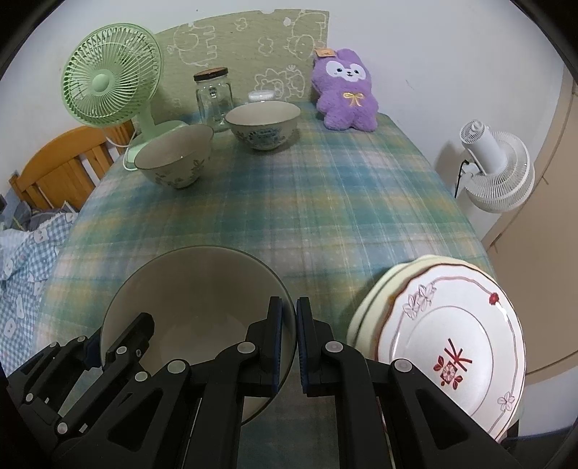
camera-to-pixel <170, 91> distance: 0.423 m
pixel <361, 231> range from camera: 0.252 m
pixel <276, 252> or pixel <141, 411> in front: Pixel <141, 411>
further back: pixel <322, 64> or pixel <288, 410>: Pixel <322, 64>
